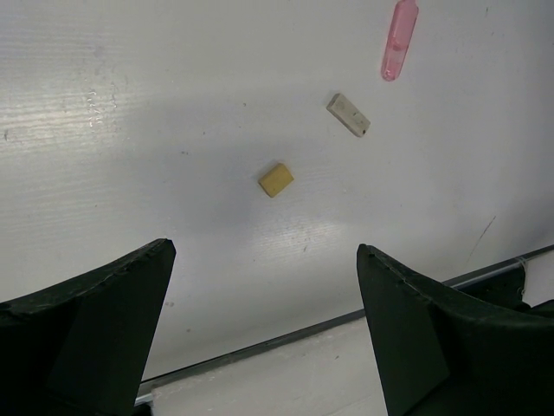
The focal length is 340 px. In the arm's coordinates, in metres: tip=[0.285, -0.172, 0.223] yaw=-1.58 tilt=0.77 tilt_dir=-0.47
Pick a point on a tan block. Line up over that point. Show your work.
Tan block: pixel (278, 178)
Spot straight below the gripper: (188, 187)
Offset right in the image ≈ 0.093 m
Offset up in the image ≈ 0.006 m
Image right, in the arm's axes = (cos(yaw), sin(yaw)) = (cos(-1.58), sin(-1.58)) = (-0.009, -1.000)
Image up, in the arm's axes = (-sin(yaw), cos(yaw)) = (1.000, -0.009)
Move = offset right × image right + offset up × image up = 0.093 × (-0.009, -1.000) + 0.006 × (1.000, -0.009) = (0.005, -0.093) m
Goal = tip + move = (0.285, -0.172) + (0.005, -0.093) = (0.290, -0.265) m
Length of the move = √(0.005² + (-0.093)²) = 0.093 m
Lined up to begin with (within 0.02 m)? 0.093 ≥ 0.02, so no
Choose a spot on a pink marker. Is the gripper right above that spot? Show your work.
Pink marker: pixel (404, 30)
Spot straight below the gripper: (188, 187)
Offset right in the image ≈ 0.243 m
Offset up in the image ≈ 0.167 m
Image right, in the arm's axes = (cos(yaw), sin(yaw)) = (cos(-1.58), sin(-1.58)) = (-0.009, -1.000)
Image up, in the arm's axes = (-sin(yaw), cos(yaw)) = (1.000, -0.009)
Move = offset right × image right + offset up × image up = 0.243 × (-0.009, -1.000) + 0.167 × (1.000, -0.009) = (0.165, -0.245) m
Goal = tip + move = (0.285, -0.172) + (0.165, -0.245) = (0.450, -0.417) m
Length of the move = √(0.165² + (-0.245)²) = 0.295 m
Lined up (within 0.02 m)? 0.295 ≥ 0.02, so no
